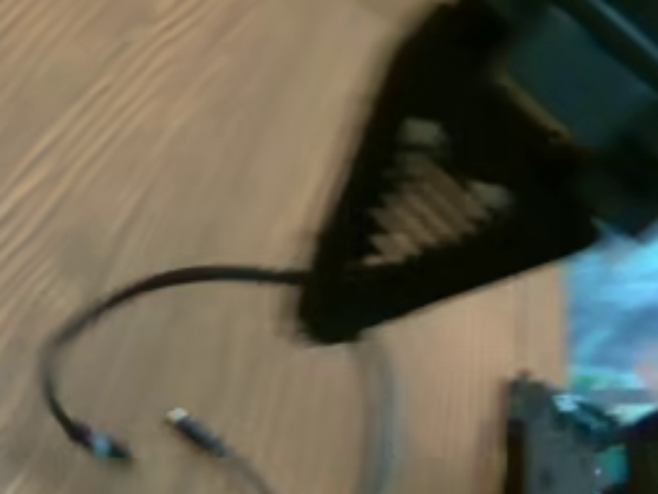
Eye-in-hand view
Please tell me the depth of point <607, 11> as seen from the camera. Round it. 17 cm.
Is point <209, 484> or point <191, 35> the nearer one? Point <209, 484>.
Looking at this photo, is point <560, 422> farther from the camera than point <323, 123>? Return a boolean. False
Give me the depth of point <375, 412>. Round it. 55 cm.
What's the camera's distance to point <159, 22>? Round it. 68 cm.
